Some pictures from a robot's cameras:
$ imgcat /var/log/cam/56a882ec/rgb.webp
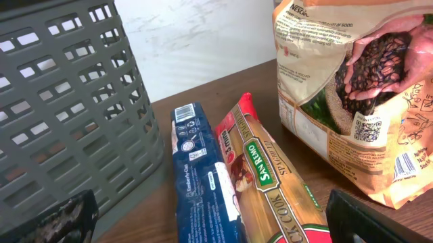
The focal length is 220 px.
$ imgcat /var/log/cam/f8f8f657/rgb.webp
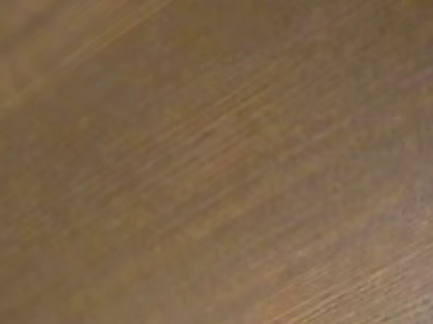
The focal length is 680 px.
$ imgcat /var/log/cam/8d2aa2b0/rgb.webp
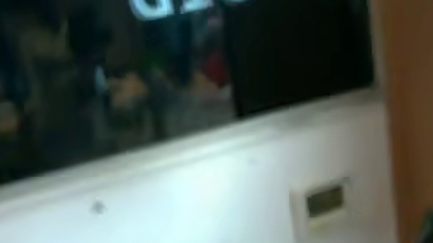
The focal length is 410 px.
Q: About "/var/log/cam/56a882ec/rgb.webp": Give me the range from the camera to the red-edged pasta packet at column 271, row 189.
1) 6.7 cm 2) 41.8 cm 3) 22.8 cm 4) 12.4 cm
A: 3
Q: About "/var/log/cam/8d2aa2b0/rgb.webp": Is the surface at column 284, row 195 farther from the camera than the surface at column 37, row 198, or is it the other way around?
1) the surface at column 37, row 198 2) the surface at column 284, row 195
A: 2
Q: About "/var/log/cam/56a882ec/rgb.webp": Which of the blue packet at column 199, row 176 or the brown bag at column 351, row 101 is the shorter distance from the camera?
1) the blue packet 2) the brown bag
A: 2
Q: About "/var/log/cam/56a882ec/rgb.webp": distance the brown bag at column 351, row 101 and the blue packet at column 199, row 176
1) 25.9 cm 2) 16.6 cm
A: 2
